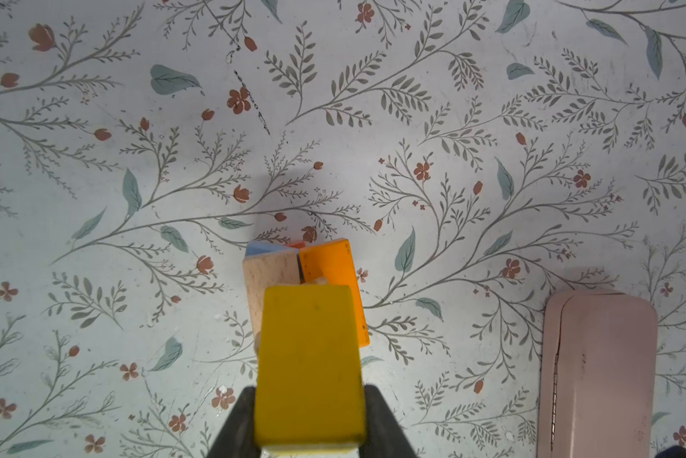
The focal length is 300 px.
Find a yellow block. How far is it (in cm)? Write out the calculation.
Pixel: (309, 394)
Endpoints: (259, 368), (361, 368)
Apparent span = 361 - 259 = 102 px
True span: about 2.9 cm
Distance = focal length * true span / apparent span = 300 * 2.9 / 102 = 8.5 cm
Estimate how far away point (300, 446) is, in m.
0.076
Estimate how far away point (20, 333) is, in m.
0.203
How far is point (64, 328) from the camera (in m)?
0.206
